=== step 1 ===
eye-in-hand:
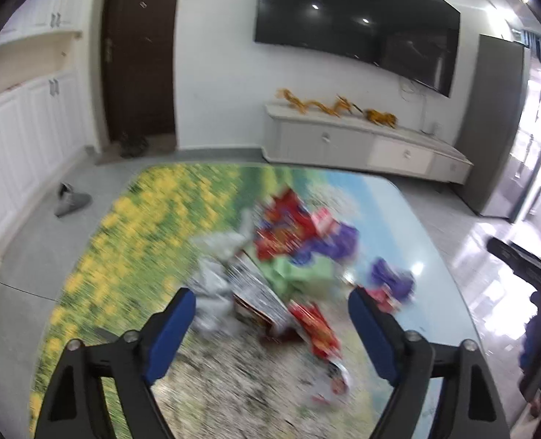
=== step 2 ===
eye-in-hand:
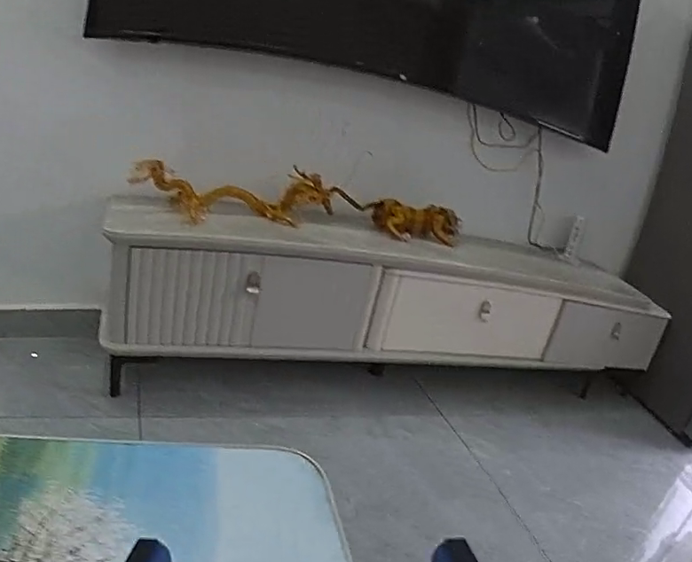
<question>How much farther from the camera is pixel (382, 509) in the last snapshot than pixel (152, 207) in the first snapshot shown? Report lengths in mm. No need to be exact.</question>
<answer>683</answer>
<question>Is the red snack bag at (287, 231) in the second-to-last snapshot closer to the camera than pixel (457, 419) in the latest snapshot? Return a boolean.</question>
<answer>true</answer>
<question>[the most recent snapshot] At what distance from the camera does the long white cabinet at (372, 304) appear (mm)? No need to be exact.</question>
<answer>1320</answer>
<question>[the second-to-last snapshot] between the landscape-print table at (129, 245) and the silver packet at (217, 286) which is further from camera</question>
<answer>landscape-print table</answer>
